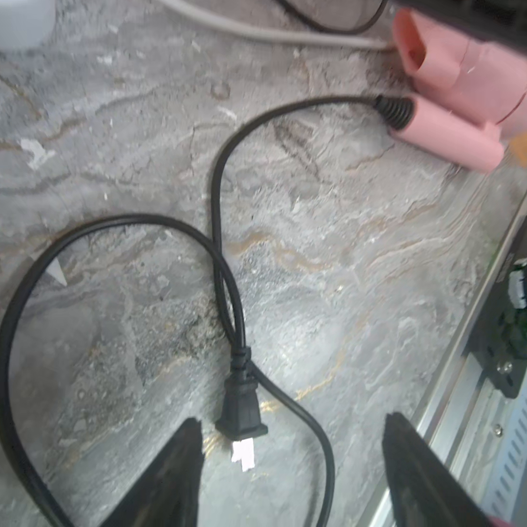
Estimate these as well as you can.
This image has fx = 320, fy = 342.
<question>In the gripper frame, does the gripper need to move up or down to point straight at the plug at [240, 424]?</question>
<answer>Down.</answer>
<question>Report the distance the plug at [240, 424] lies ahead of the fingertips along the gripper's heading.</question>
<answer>4 cm.</answer>
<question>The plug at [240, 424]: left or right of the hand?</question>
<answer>Left.</answer>
